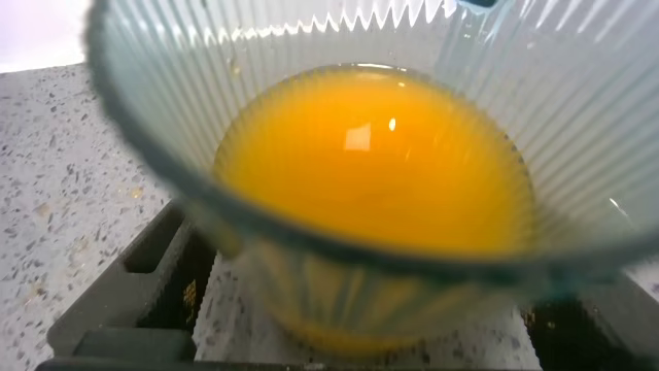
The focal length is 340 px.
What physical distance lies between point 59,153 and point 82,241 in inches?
2.17

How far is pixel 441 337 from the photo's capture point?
12.1 cm

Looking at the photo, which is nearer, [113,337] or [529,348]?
[113,337]

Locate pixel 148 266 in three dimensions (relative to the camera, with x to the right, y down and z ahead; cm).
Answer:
(-4.2, 1.8, 7.8)

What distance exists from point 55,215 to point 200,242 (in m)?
0.098

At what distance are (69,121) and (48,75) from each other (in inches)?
1.73

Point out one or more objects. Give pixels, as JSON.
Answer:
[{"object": "cup", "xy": [185, 134]}, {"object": "liquid", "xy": [376, 155]}]

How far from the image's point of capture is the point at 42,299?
0.123 metres

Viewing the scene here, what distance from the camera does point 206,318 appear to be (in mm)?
122

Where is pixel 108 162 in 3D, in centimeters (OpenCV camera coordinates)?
(-10.5, -1.3, 15.9)

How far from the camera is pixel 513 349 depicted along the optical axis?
0.393ft

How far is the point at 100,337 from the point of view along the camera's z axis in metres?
0.061

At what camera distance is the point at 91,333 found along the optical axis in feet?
0.202

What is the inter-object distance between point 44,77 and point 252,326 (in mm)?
190

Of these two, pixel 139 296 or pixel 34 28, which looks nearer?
pixel 139 296

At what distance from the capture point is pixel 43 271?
0.423 ft

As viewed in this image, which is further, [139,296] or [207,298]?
[207,298]

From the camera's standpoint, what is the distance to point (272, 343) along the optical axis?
0.118 metres
